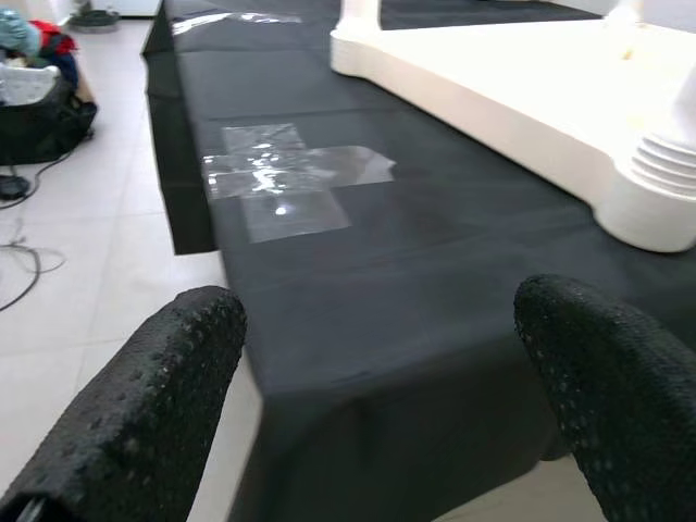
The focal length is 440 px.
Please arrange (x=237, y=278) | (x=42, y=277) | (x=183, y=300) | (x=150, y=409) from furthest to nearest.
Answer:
(x=42, y=277) → (x=237, y=278) → (x=183, y=300) → (x=150, y=409)

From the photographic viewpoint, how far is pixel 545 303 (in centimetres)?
8.9

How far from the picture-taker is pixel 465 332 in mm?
198

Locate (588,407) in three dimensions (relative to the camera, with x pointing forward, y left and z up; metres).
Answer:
(0.076, -0.040, -0.026)

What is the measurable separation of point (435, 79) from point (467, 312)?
0.806ft

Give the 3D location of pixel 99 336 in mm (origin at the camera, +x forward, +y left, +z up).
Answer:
(1027, 598, -184)

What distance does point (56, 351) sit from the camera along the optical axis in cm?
98.9

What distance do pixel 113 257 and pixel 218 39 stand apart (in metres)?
0.91

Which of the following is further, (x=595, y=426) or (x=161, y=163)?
(x=161, y=163)

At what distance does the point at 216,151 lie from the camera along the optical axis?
32.0 centimetres

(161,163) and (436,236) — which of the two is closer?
(436,236)

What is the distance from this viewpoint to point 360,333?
0.630 ft

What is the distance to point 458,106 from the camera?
1.178 ft

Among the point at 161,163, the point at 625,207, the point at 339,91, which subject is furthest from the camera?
the point at 161,163

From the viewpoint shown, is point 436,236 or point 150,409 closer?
point 150,409

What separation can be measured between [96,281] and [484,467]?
120.4 cm

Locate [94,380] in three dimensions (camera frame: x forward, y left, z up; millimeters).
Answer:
(65, 39, -18)

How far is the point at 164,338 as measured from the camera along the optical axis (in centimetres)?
7.2

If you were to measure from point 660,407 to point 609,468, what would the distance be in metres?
0.02

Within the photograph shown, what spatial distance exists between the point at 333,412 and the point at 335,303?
1.99 inches

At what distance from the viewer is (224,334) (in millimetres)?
90

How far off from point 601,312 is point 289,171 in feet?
0.83

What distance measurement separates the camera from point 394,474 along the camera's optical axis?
0.668 ft
